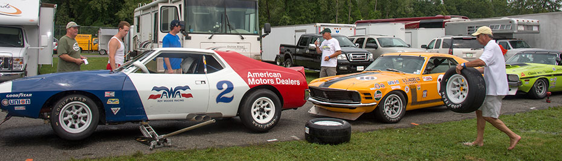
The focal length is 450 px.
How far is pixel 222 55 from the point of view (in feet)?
22.3

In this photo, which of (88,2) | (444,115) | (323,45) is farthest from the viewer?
(88,2)

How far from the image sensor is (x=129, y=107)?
19.4ft

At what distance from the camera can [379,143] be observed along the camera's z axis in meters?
6.12

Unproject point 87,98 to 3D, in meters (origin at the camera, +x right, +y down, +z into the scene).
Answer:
(-2.45, 0.23, 5.69)

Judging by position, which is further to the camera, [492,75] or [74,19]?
[74,19]

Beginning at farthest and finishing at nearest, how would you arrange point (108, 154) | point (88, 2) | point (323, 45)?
1. point (88, 2)
2. point (323, 45)
3. point (108, 154)

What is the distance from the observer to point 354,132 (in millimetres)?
6879

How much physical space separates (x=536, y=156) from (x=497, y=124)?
0.58 metres

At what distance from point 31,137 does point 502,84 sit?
630 centimetres

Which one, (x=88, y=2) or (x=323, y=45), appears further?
(x=88, y=2)

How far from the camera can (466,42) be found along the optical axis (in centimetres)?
1844

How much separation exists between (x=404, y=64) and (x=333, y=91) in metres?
1.92

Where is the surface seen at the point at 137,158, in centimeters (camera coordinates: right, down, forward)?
(-164, 89, 515)

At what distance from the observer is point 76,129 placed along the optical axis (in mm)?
5652

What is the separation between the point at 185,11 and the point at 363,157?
7.59 m

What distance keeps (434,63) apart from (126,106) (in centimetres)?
592

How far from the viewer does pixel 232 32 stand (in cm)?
1202

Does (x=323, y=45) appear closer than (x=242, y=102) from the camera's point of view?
No

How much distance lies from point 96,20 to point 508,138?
56.3 m

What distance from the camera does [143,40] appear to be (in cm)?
1461

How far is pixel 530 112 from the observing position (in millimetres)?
8953

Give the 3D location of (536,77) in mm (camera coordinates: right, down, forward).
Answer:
(6313, -82, 11133)
